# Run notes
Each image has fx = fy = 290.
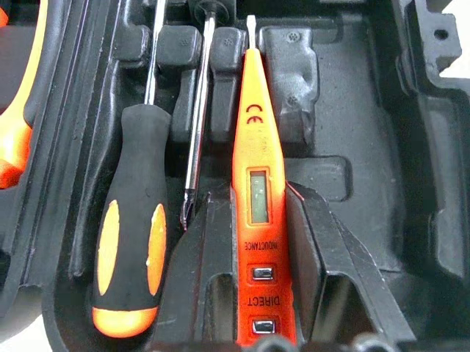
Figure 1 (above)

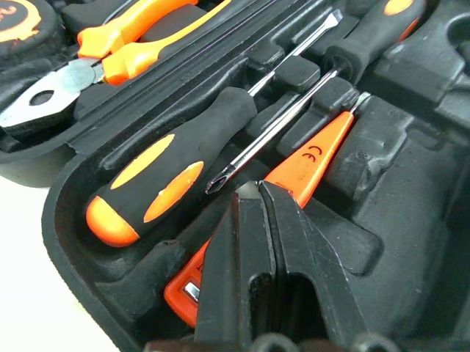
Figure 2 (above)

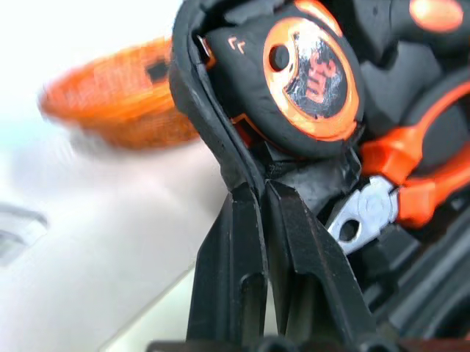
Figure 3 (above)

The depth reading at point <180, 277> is 6.6 inches.
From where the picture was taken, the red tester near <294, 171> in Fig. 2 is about 4.1 inches away.
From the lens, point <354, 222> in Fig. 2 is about 4.5 inches away.
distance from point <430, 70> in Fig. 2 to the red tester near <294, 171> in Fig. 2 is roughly 3.6 inches
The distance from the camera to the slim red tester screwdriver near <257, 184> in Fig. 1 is 3.5 inches.
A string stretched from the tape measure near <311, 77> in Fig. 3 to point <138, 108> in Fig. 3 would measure 6.8 inches.
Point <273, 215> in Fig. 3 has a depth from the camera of 3.1 inches.
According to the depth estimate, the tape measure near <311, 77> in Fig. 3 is 3.9 inches from the camera.
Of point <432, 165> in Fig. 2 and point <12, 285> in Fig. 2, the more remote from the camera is point <432, 165> in Fig. 2.
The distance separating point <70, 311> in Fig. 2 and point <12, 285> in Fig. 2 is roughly 1.0 inches.
